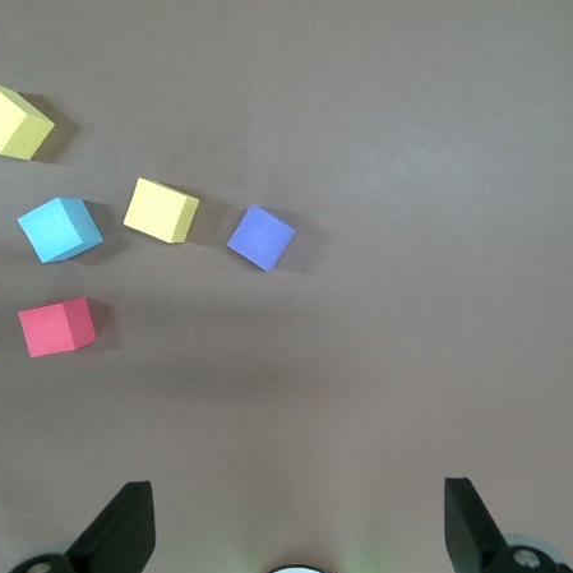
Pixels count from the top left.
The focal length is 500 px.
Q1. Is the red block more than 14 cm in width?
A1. no

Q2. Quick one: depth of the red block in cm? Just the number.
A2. 61.8

